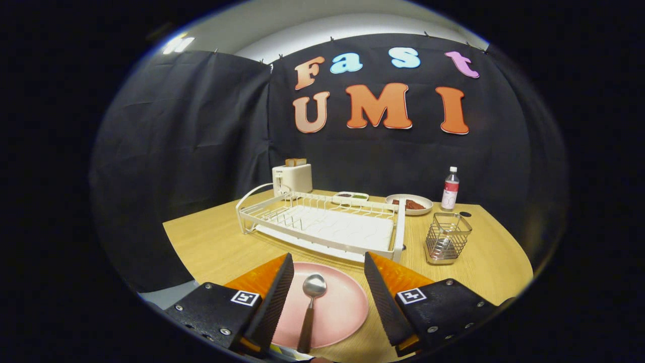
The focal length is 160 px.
The spot at 384,172 from the spoon @ 309,307, distance? No need to be exact. Tell me briefly.
Answer: roughly 74 centimeters
I'd like the distance from the camera to the spoon @ 309,307. No need to be exact. Tell me briefly.
Answer: Roughly 17 centimeters.
So which is further, the spot at 306,293 or the spot at 408,134? Answer in a sentence.
Answer: The more distant is the spot at 408,134.
how far away is the spot at 384,172 from the camera in this shot
No need to be exact. Tell me briefly.
Answer: Approximately 78 centimeters.
Determine whether the spot at 430,92 or the spot at 214,251 is closer to the camera. Answer in a sentence.
Answer: The spot at 214,251 sits closer.
distance the spot at 214,251 and the spot at 304,211
No need to be exact. Tell me briefly.
Answer: 32 centimeters or so.
What is the depth value of the spot at 304,211? No need to be exact. Answer in a sentence.
Answer: The spot at 304,211 sits about 55 centimeters away.
